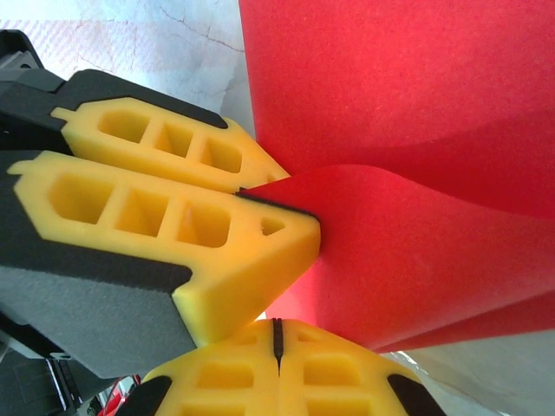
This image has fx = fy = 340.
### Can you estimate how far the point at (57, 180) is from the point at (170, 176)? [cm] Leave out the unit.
2.2

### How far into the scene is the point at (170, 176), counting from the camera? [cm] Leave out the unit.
7.7

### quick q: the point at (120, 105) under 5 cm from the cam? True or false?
false

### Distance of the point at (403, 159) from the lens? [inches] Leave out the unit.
2.6

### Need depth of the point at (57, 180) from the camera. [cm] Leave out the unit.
6.4

